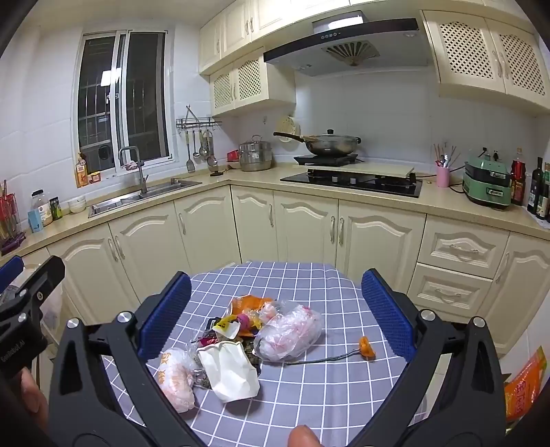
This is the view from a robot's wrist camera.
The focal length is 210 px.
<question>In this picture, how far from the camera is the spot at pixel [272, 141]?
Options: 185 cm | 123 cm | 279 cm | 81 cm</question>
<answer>185 cm</answer>
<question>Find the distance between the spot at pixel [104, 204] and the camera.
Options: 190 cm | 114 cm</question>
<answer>114 cm</answer>
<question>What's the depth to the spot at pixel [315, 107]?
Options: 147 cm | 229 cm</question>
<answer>147 cm</answer>
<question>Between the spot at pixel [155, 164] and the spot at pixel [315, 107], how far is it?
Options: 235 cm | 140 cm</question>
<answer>140 cm</answer>
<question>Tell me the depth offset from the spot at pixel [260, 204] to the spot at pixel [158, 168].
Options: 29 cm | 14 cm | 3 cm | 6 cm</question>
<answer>29 cm</answer>
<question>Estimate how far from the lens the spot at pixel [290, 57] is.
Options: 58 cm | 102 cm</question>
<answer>102 cm</answer>
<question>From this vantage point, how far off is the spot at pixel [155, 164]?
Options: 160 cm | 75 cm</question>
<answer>160 cm</answer>
